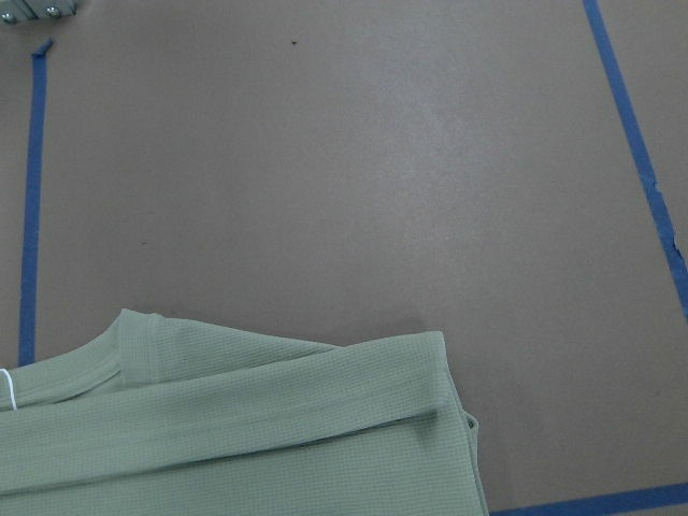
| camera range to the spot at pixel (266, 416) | 28.4 centimeters |
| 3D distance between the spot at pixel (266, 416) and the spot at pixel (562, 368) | 17.3 centimeters |
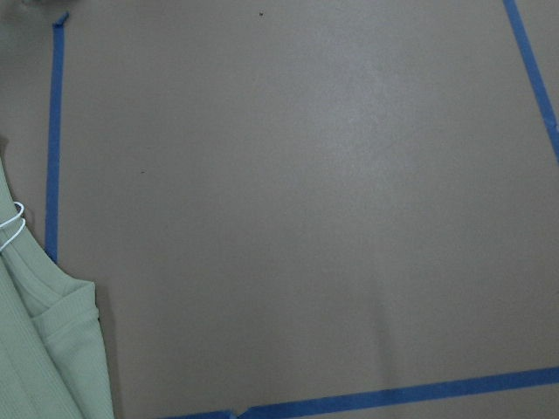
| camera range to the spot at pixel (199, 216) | 31.1 centimeters |
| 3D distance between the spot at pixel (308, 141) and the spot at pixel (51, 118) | 22.0 centimeters |
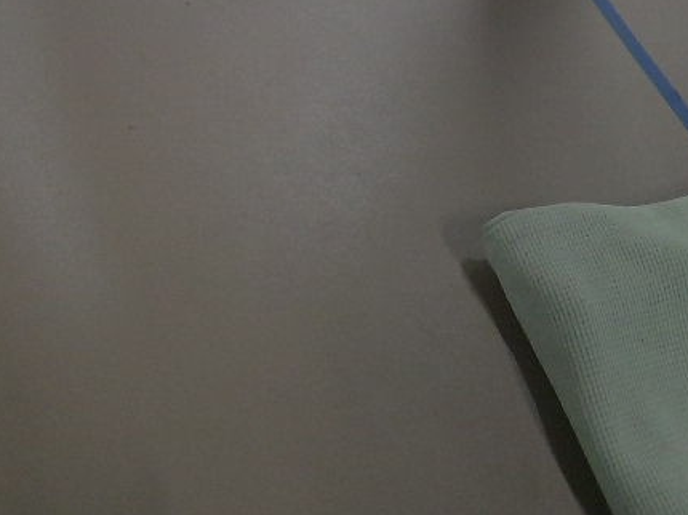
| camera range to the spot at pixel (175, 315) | 29.1 centimeters |
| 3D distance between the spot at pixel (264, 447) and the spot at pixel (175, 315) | 6.3 centimeters |
